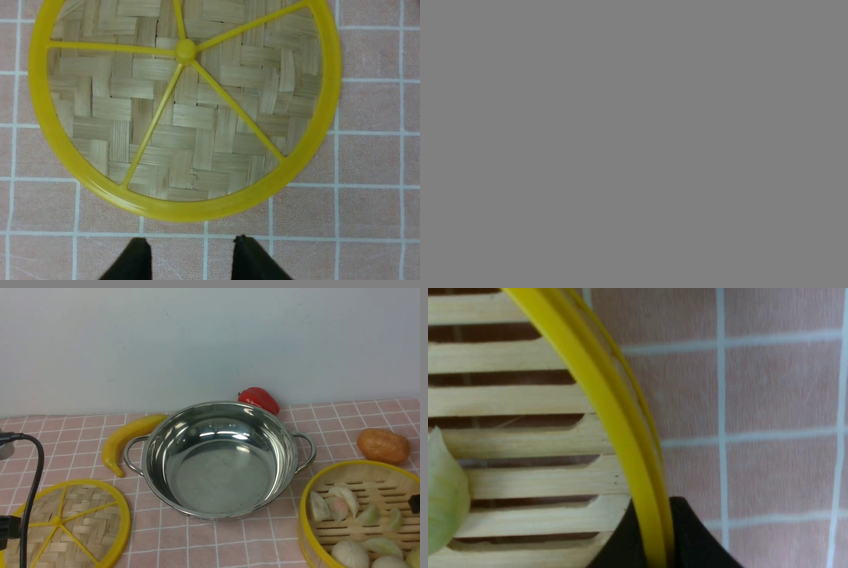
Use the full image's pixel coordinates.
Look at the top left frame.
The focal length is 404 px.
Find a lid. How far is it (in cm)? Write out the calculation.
Pixel: (186, 112)
Opposite edges: (36, 110), (334, 110)
Size in the image = 334 - 36 = 298 px
True size: about 20.7 cm
Depth = focal length * true size / size in the image = 404 * 20.7 / 298 = 28.1 cm
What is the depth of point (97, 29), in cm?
27.5
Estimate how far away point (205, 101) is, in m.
0.27
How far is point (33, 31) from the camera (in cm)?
28.4
